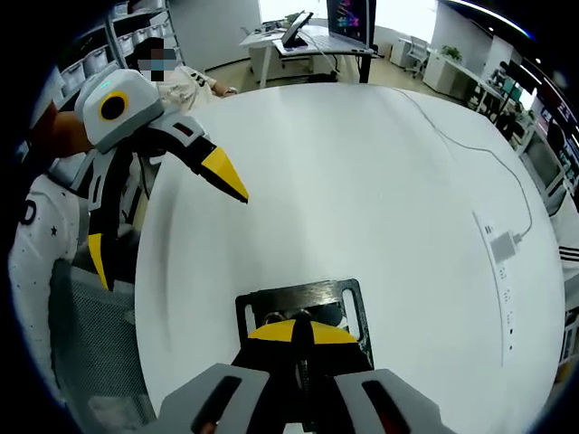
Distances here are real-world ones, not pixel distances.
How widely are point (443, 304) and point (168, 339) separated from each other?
357mm

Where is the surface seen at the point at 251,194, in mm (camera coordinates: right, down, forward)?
(-63, -48, 258)

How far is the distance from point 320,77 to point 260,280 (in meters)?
1.845

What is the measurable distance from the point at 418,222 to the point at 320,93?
1.228ft

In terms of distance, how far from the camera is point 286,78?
204.7cm

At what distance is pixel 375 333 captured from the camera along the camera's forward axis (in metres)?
0.176

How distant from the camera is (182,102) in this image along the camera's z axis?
0.574 m

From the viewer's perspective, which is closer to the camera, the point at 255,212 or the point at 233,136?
the point at 255,212

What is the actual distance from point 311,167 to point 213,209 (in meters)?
0.155

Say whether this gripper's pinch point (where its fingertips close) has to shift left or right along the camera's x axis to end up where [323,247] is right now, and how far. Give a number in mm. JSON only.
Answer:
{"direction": "right", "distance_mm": 26}

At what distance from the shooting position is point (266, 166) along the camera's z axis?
10.99 inches

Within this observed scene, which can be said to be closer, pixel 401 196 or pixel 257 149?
pixel 401 196

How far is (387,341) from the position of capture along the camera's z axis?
17.1cm

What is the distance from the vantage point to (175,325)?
18.4cm

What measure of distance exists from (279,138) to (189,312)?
0.986 feet

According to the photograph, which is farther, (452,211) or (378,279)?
(452,211)

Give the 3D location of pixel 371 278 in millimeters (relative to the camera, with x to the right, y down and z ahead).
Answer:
(84, 57, 203)

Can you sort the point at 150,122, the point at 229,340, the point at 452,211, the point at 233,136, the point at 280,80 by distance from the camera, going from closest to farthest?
1. the point at 150,122
2. the point at 229,340
3. the point at 452,211
4. the point at 233,136
5. the point at 280,80

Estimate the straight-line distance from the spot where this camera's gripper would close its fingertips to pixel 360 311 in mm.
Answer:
89

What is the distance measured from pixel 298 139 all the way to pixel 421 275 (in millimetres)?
280

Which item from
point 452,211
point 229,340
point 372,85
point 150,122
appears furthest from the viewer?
point 372,85

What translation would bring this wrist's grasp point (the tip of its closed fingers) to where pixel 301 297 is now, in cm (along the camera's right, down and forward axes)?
(0.0, -0.3, 3.2)

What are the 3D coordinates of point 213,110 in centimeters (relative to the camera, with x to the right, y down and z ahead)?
(-20.9, -29.6, 37.9)

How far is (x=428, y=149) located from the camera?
0.292m

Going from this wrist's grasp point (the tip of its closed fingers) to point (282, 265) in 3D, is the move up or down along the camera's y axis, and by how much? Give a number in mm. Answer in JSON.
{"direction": "up", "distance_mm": 21}

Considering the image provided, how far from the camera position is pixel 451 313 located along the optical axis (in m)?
0.173

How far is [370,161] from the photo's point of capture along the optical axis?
0.907ft
